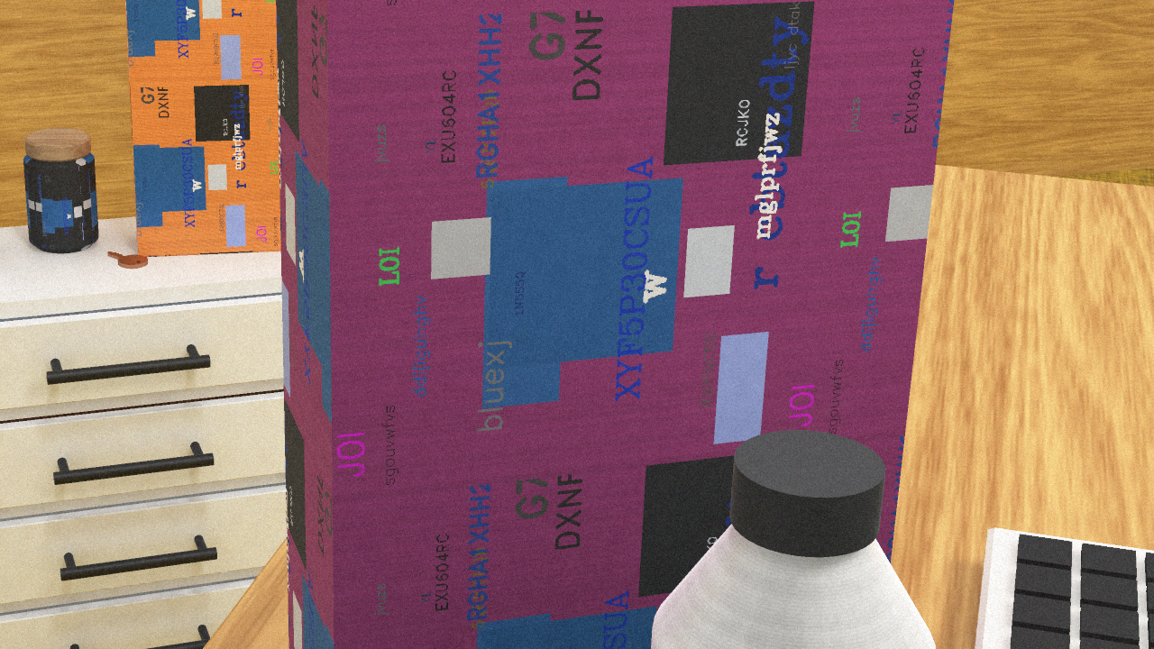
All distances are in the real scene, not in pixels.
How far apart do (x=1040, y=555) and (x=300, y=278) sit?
10.02 inches

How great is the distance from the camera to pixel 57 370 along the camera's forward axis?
1614 mm

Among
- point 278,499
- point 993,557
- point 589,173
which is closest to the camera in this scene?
point 589,173

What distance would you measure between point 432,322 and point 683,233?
6.3 centimetres

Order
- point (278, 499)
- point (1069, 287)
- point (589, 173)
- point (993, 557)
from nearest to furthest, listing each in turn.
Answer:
point (589, 173), point (993, 557), point (1069, 287), point (278, 499)

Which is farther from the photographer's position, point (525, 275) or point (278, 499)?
point (278, 499)

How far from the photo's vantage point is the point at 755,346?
0.48 m

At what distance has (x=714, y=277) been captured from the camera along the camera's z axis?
0.47 meters

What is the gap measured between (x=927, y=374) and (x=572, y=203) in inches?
13.68

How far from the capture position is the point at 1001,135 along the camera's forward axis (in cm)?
353.3

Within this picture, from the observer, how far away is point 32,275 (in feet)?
5.51

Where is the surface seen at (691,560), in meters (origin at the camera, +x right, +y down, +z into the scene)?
(0.029, 0.059, 0.497)

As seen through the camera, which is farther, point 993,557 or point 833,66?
point 993,557

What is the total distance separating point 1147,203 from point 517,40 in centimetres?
61.6

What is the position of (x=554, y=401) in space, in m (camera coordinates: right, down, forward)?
(-0.005, 0.018, 0.467)

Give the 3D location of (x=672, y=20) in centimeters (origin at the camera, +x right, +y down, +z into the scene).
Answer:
(2.1, -6.8, 44.0)

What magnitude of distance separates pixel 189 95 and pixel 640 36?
129.7cm

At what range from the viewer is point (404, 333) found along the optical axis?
0.45 meters

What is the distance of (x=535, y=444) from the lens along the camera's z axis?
1.541 feet

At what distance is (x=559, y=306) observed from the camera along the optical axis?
0.46m

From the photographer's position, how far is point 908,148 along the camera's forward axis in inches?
18.57

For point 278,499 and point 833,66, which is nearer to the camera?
point 833,66

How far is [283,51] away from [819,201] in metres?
0.13
